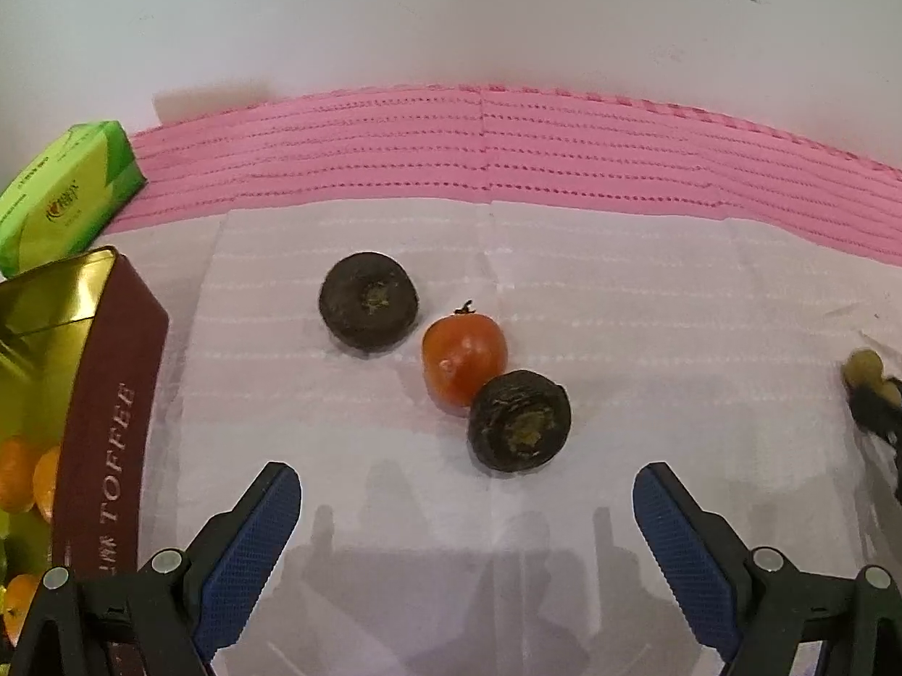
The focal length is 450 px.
what's the camera-frame offset from the red-orange tomato-like fruit at column 463, row 346 to the dark round fruit at column 519, row 418 (left/right, up/down, forward/back)? -> right by 0.018 metres, down by 0.023 metres and back by 0.014 metres
Is the dark round fruit at column 519, row 418 too wide to fit between gripper fingers opened all the way to 0.02 metres? (yes/no) -> yes
